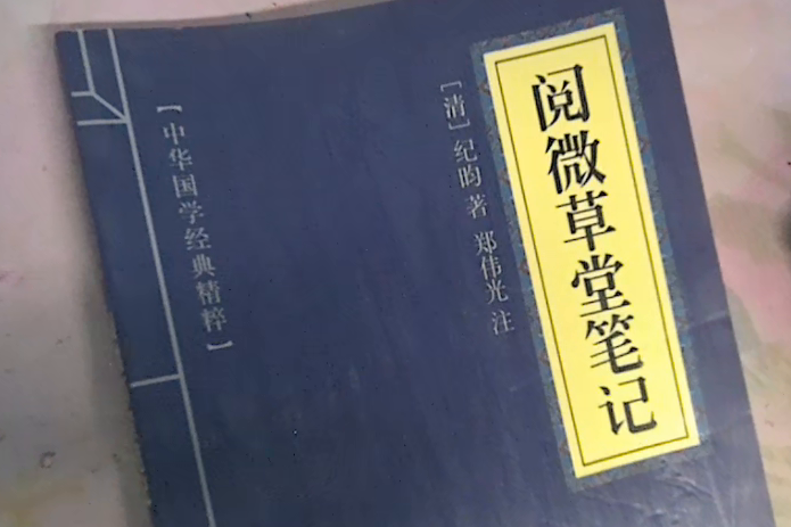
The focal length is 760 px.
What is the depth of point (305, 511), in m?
0.149
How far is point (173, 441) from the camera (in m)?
0.144
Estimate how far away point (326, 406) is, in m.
0.153
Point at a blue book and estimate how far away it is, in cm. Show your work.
Pixel: (396, 421)
Edges: (151, 519), (744, 391)
Span in pixels = √((744 - 151)² + (519 - 391)²) = 607 px
Real span ≈ 12.8 cm
Depth = focal length · real span / span in pixels = 760 · 12.8 / 607 = 16.0 cm
